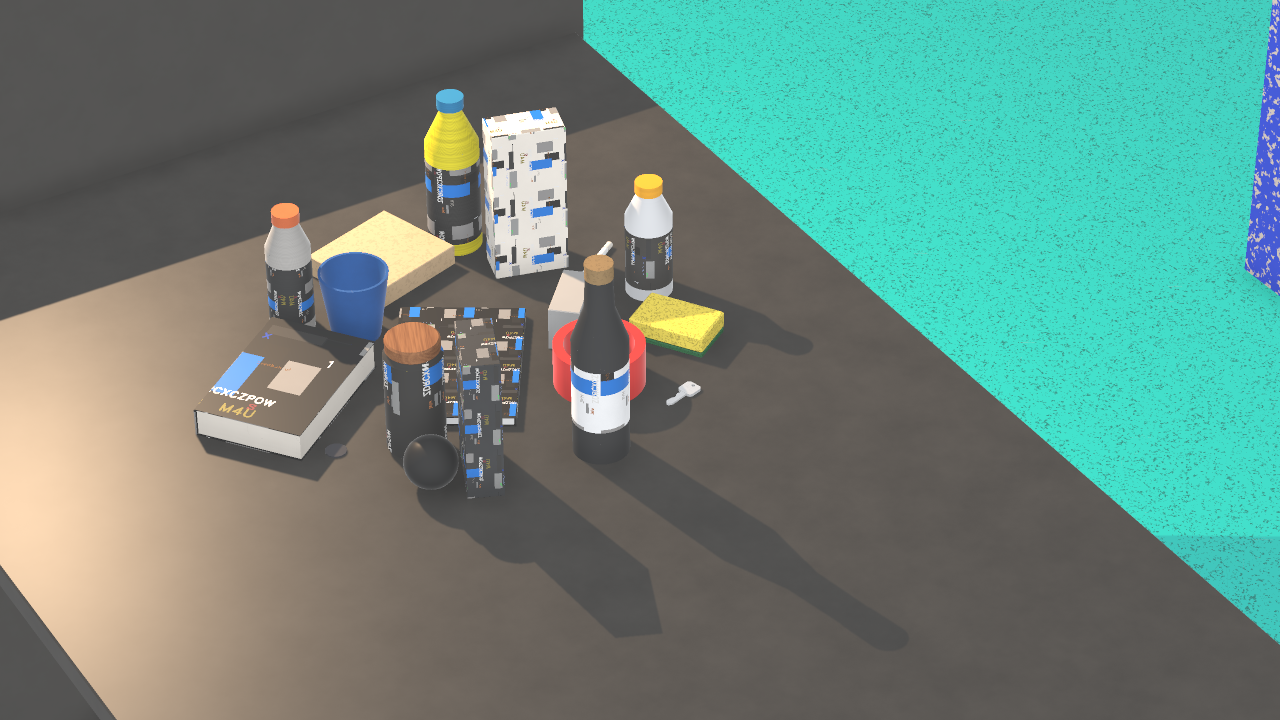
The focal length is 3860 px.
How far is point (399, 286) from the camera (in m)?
4.213
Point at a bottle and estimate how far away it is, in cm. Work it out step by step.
Pixel: (453, 176)
Edges: (425, 173), (479, 171)
Apparent size = √((479 − 425)² + (173 − 171)²) = 54 px
True size ≈ 5.9 cm
Depth = focal length × true size / apparent size = 3860 × 5.9 / 54 = 421.7 cm
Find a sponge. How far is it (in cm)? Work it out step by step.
Pixel: (678, 324)
Edges: (633, 313), (718, 336)
Apparent size = √((718 − 633)² + (336 − 313)²) = 88 px
True size ≈ 9.6 cm
Depth = focal length × true size / apparent size = 3860 × 9.6 / 88 = 421.1 cm
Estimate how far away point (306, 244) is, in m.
4.113
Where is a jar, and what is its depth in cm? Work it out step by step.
Pixel: (413, 385)
Edges: (411, 322), (416, 437)
Apparent size = √((416 − 411)² + (437 − 322)²) = 115 px
True size ≈ 11.9 cm
Depth = focal length × true size / apparent size = 3860 × 11.9 / 115 = 399.4 cm
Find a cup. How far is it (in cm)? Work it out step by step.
Pixel: (354, 293)
Edges: (345, 333), (355, 252)
Apparent size = √((355 − 345)² + (333 − 252)²) = 82 px
True size ≈ 9.2 cm
Depth = focal length × true size / apparent size = 3860 × 9.2 / 82 = 433.1 cm
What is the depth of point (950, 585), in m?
3.815
